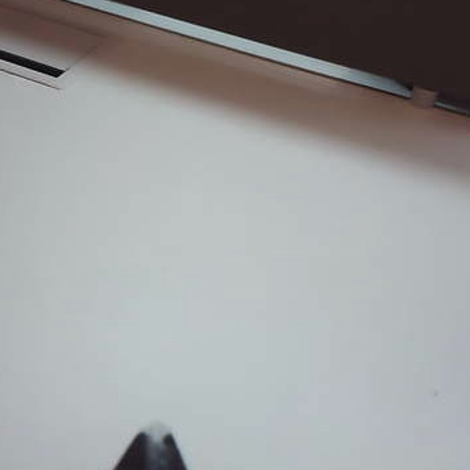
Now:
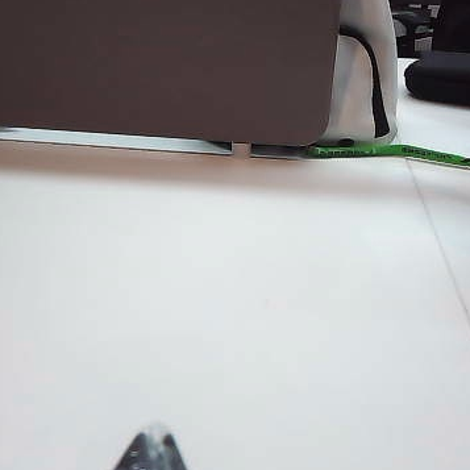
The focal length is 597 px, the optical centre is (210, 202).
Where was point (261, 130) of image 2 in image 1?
[460, 82]
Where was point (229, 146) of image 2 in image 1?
[410, 87]
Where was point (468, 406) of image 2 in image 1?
out of view
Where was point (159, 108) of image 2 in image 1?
[334, 26]
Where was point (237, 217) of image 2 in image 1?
[412, 223]
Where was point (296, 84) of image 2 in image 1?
out of view
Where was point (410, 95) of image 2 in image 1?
out of view
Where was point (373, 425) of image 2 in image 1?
out of view
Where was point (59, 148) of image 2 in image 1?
[199, 48]
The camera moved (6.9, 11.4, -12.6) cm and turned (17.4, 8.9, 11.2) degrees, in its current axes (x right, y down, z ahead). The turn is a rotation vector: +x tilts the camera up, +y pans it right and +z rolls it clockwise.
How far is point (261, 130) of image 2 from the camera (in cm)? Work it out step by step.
Same point in image 1: (460, 82)
Lens distortion: small
Corrected for the turn = (460, 82) rotated by (-17.4, -8.9, -11.2) degrees = (344, 231)
Disparity in y = 231 - 130 = 101 px
Pixels from centre = 231 - 202 = 29 px
Depth = (focal length * move down - pixels from centre * move ahead) / disparity = (597 * 11.4 - 29 * (-12.6)) / 101 = (6805.8 - (-365.4)) / 101 = 7171.2 / 101 = 71.0 cm
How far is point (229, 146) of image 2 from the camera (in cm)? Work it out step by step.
Same point in image 1: (410, 87)
Lens distortion: small
Corrected for the turn = (410, 87) rotated by (-17.4, -8.9, -11.2) degrees = (301, 244)
Disparity in y = 244 - 146 = 98 px
Pixels from centre = 244 - 202 = 42 px
Depth = (focal length * move down - pixels from centre * move ahead) / disparity = (597 * 11.4 - 42 * (-12.6)) / 98 = (6805.8 - (-529.2)) / 98 = 7335 / 98 = 74.8 cm
